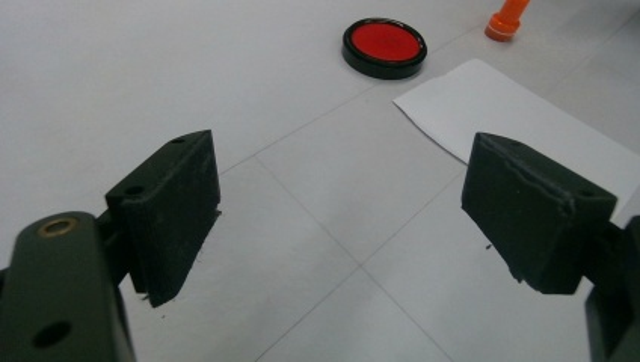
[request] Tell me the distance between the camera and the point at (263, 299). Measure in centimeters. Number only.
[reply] 15.2
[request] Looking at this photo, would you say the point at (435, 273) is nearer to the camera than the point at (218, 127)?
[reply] yes
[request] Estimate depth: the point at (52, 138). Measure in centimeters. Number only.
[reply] 19.5
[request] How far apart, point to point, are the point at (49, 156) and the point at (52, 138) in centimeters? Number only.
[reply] 1.5
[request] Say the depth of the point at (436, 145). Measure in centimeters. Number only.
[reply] 22.0
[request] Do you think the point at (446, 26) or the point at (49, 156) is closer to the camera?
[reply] point at (49, 156)
